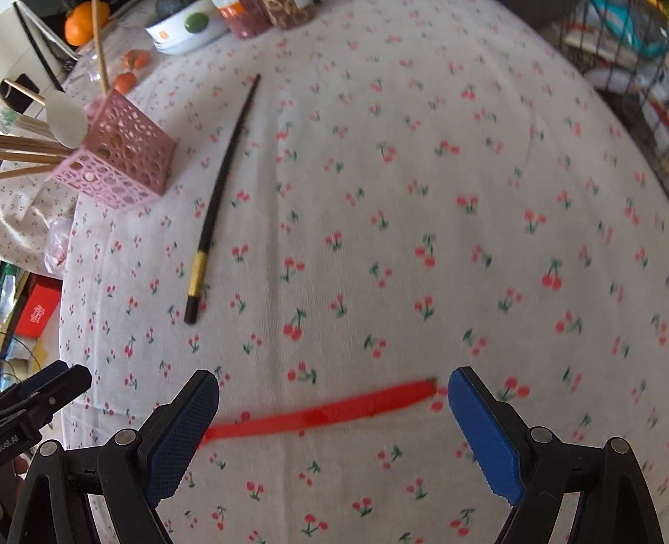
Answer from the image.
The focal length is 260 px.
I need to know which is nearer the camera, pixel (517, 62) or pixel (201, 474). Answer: pixel (201, 474)
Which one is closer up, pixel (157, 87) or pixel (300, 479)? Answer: pixel (300, 479)
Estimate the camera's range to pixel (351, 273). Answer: about 17.9cm
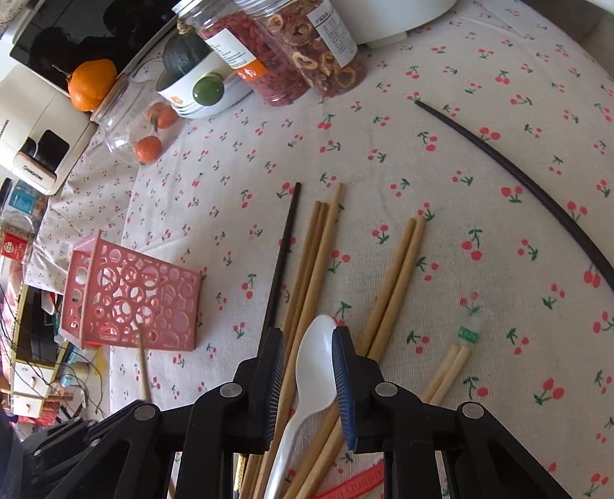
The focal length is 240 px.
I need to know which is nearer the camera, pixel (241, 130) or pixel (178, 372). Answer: pixel (178, 372)
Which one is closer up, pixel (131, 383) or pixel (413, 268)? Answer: pixel (413, 268)
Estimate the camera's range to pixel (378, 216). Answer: about 16.8cm
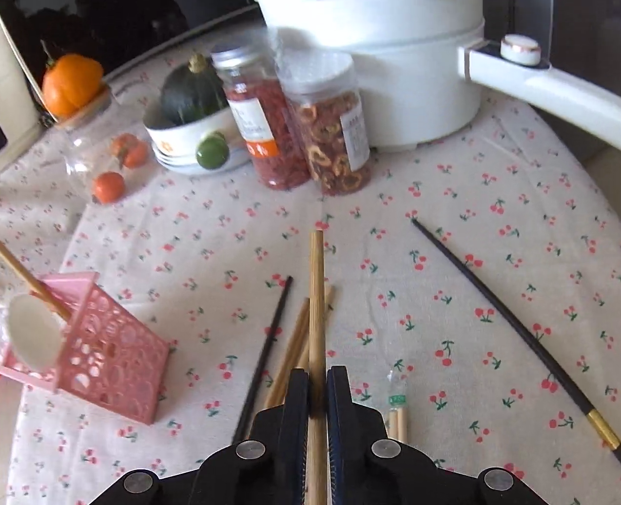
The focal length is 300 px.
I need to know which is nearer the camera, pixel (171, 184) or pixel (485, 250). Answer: pixel (485, 250)
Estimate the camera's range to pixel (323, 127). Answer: about 27.2cm
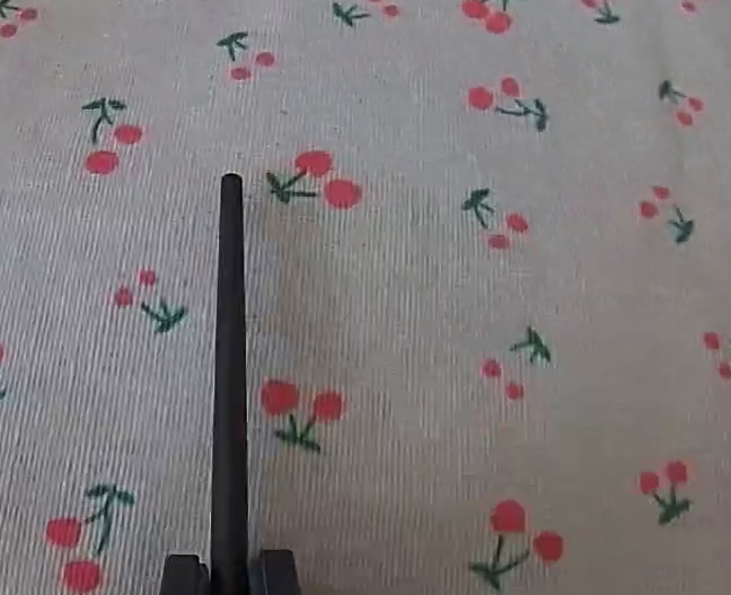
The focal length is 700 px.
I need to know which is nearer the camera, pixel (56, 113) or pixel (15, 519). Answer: pixel (15, 519)
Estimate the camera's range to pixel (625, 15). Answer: about 19.1cm
